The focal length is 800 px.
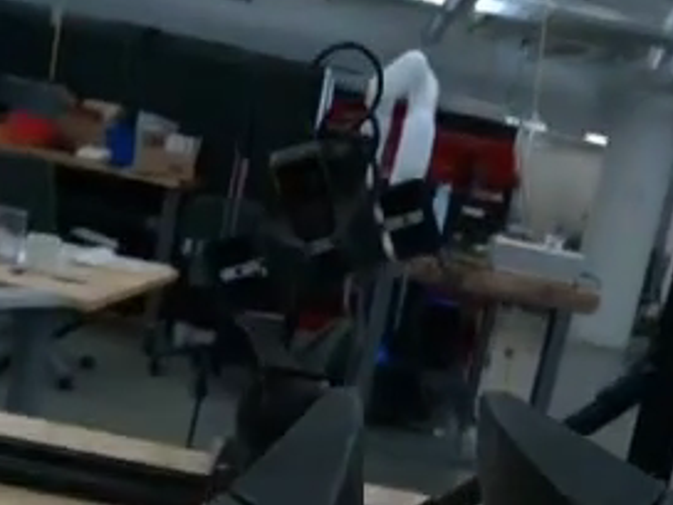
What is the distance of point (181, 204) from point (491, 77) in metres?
2.034

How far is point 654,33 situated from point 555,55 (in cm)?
61.2

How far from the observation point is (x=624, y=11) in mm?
4807

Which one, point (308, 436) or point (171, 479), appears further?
point (171, 479)

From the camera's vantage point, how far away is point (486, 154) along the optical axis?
3.776 m

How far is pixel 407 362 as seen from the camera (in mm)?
3566

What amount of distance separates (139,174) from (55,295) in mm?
2452

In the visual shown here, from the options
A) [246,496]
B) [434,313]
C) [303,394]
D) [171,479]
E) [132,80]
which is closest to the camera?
[246,496]

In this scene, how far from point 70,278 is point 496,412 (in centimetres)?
227.3

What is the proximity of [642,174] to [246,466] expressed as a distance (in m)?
4.624

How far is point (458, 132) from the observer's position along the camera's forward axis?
4.081 meters

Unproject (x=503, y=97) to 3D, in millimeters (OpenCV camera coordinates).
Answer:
(1024, -943, 4950)

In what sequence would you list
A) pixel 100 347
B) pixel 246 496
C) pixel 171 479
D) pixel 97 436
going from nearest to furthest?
pixel 246 496 < pixel 171 479 < pixel 97 436 < pixel 100 347

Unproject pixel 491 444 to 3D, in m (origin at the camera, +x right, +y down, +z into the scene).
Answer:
(0.019, 0.024, 0.097)

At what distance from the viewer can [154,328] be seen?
14.005 ft

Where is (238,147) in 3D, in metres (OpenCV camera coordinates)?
(-0.569, -0.607, 4.720)

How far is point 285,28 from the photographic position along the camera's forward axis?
4885 mm

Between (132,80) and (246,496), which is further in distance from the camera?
(132,80)

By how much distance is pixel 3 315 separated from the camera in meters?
2.052

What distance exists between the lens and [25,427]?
0.938 metres

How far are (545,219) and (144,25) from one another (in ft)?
8.798

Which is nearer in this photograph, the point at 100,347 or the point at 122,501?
the point at 122,501

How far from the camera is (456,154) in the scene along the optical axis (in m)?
3.728
